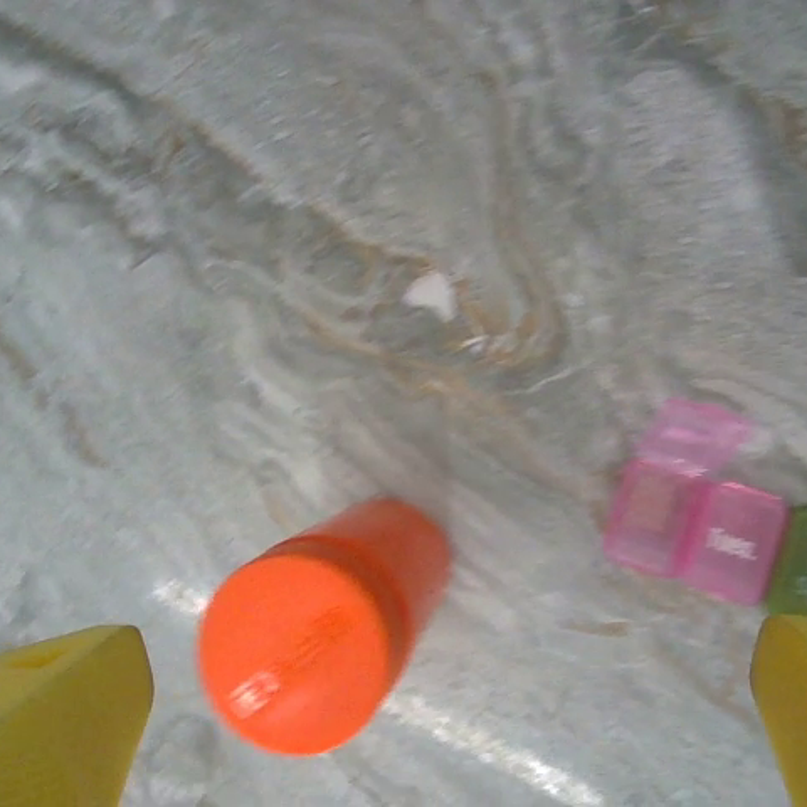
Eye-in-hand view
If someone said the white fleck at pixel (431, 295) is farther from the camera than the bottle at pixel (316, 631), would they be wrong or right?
right
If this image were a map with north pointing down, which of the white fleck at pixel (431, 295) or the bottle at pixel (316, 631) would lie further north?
the bottle
